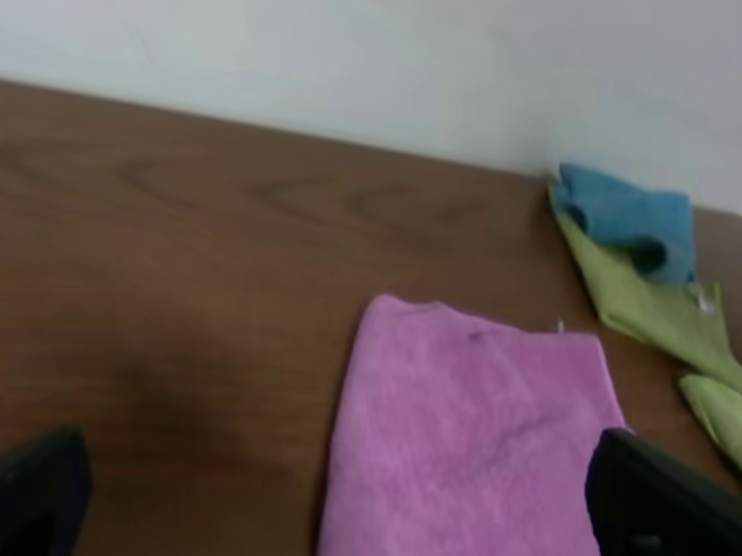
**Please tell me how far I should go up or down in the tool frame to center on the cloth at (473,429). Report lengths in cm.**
19.9 down

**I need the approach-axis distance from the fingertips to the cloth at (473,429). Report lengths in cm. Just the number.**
21.8

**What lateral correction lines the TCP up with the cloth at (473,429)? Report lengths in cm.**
9.7 to the right

